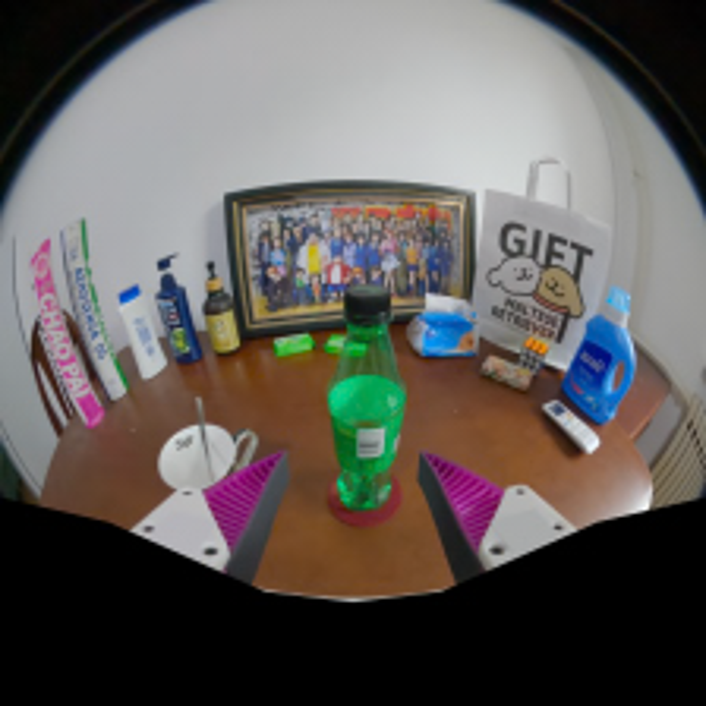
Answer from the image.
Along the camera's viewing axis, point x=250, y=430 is 39.5 cm out.
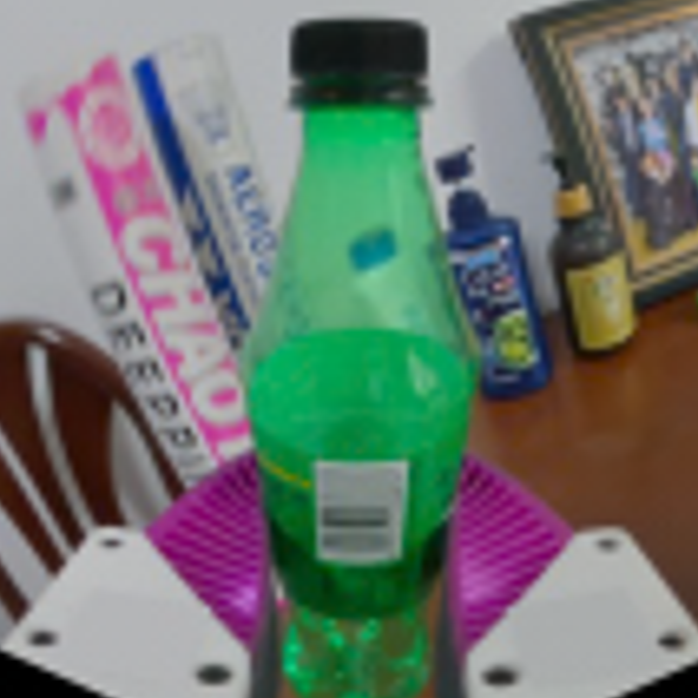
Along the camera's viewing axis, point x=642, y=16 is 50.9 cm out.
